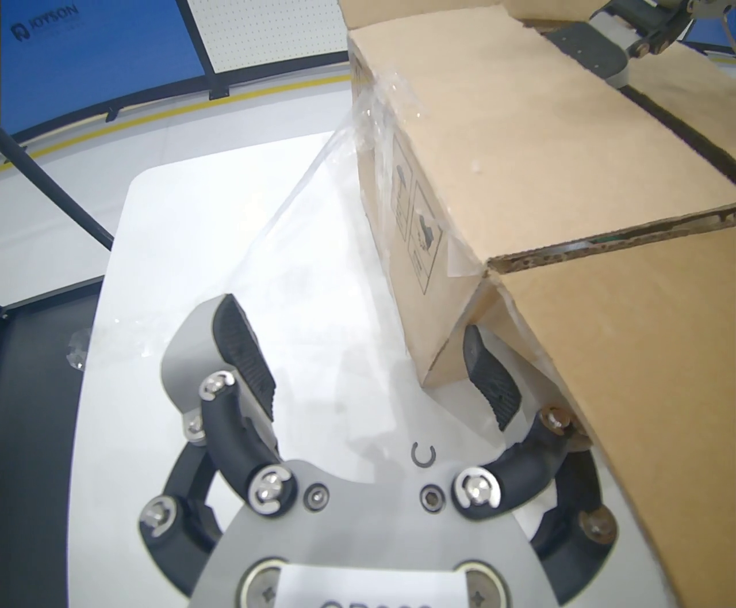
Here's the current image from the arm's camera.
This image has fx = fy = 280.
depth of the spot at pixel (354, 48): 187 mm
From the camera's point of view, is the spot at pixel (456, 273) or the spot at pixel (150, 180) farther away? the spot at pixel (150, 180)
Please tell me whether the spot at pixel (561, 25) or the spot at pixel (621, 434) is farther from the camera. the spot at pixel (561, 25)
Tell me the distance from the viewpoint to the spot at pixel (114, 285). 280 mm
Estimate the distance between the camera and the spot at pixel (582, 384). 63 mm
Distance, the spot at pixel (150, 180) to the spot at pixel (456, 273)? 456 mm
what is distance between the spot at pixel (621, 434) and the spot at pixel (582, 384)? 13 mm
